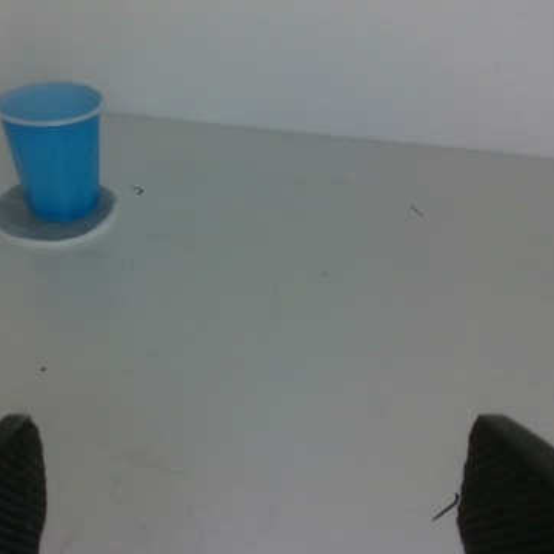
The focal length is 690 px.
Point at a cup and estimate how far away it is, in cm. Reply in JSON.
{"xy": [46, 113], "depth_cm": 47.1}
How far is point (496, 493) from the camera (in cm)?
10.6
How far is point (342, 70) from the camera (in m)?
0.589
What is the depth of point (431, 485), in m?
0.314
